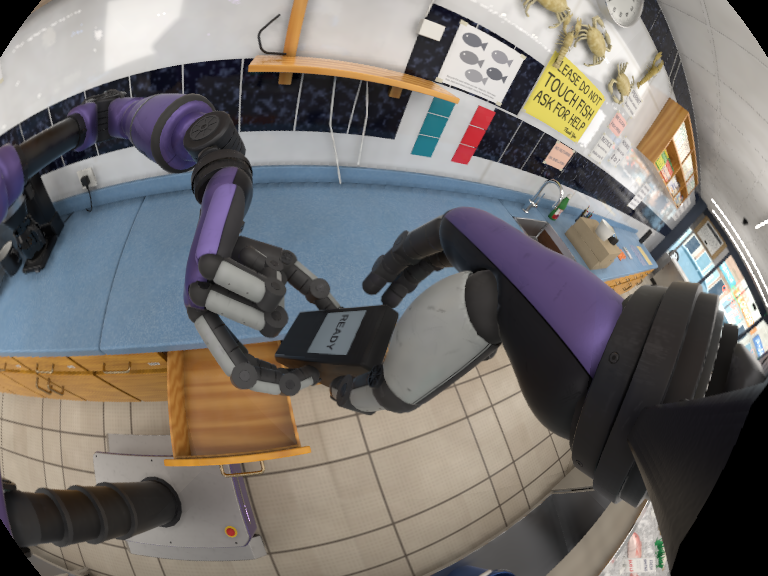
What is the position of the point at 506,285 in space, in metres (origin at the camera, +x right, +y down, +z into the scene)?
(0.054, -0.001, 0.111)

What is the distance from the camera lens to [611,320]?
0.227ft

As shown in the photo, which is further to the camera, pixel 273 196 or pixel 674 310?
pixel 273 196

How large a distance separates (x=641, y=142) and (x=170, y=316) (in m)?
2.871

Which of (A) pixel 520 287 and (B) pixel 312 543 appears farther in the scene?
(B) pixel 312 543

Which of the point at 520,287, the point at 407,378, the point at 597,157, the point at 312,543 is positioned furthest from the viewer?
the point at 597,157

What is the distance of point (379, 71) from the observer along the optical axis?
61.4 cm

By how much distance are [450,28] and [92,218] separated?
4.797ft

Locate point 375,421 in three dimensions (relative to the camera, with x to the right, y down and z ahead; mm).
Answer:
(-42, 665, 1232)

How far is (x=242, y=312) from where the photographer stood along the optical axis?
0.764 feet

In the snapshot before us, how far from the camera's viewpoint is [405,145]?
38.49 inches

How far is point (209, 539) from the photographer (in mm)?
503

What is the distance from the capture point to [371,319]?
0.290m

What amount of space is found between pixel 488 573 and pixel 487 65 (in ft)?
6.444

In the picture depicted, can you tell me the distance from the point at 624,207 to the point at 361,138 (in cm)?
288.9

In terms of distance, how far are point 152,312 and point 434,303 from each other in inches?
28.88

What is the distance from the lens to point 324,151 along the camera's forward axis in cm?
89.9

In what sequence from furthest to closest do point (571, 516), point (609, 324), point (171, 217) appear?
point (571, 516) → point (171, 217) → point (609, 324)

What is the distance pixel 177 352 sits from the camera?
600 millimetres

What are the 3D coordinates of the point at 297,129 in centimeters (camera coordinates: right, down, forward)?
(-29.8, -54.5, 78.6)

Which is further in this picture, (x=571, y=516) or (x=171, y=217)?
(x=571, y=516)

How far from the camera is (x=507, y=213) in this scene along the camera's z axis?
131.7 centimetres

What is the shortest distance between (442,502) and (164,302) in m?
1.453
